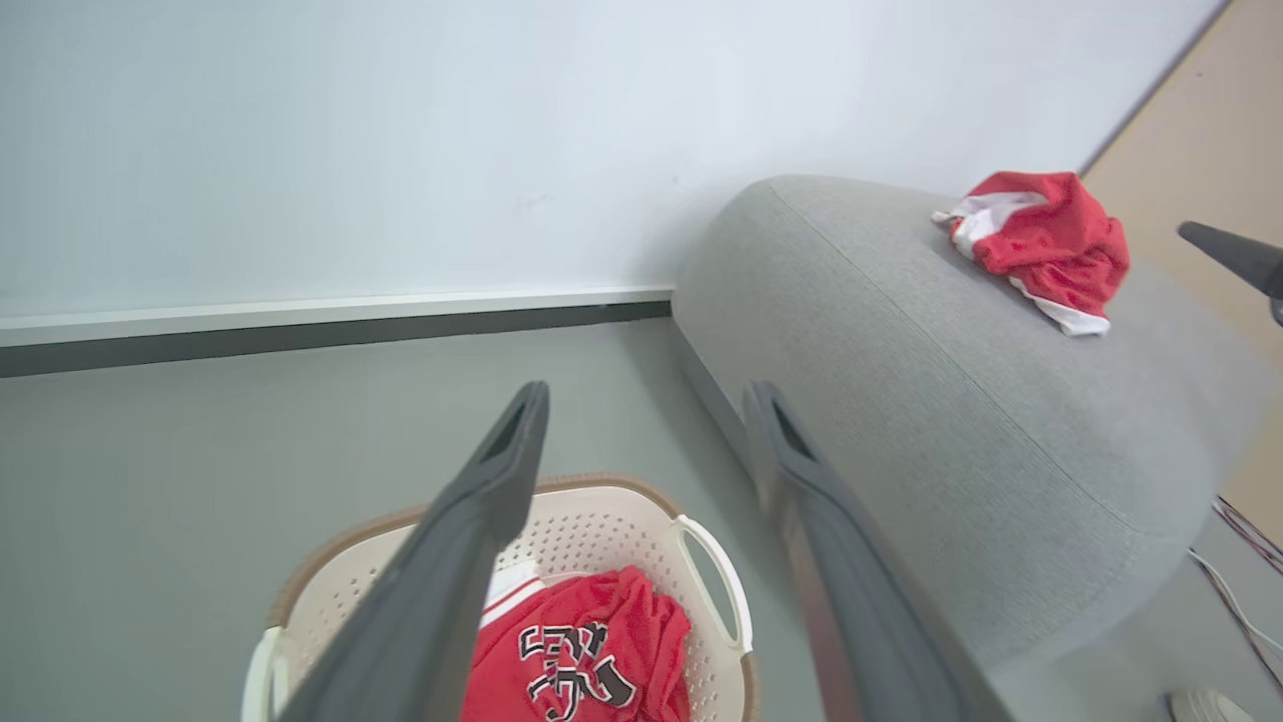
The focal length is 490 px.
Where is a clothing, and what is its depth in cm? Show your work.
Position in the image: (1030, 227)
Edge pixels: (980, 184), (1116, 289)
Size in the image = sqrt((1116 - 980)^2 + (289 - 184)^2) = 172 px
Actual size ≈ 17.4 cm
Distance from the camera = focal length * actual size / size in the image = 490 * 17.4 / 172 = 49.6 cm
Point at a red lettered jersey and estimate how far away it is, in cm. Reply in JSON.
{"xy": [581, 655], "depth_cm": 40.0}
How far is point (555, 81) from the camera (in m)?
0.509
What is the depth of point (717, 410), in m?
0.638
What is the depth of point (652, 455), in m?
0.654
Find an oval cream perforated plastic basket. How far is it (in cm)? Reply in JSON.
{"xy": [603, 524], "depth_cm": 45.8}
